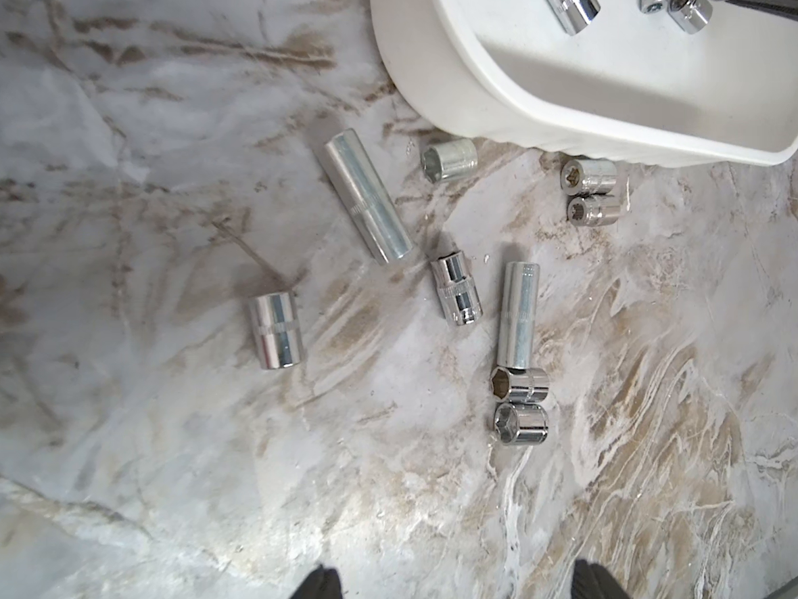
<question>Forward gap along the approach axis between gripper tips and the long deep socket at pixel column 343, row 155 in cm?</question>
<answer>11.1 centimeters.</answer>
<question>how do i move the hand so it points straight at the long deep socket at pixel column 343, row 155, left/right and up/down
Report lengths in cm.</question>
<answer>4.2 centimeters to the left; 6.7 centimeters up.</answer>
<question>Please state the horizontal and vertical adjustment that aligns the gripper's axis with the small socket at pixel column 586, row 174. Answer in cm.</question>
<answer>6.4 centimeters to the right; 5.0 centimeters up.</answer>
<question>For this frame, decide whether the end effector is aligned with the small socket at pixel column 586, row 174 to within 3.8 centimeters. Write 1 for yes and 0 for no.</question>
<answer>0</answer>
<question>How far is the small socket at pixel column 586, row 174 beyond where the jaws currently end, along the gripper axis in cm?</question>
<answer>17.6 centimeters.</answer>
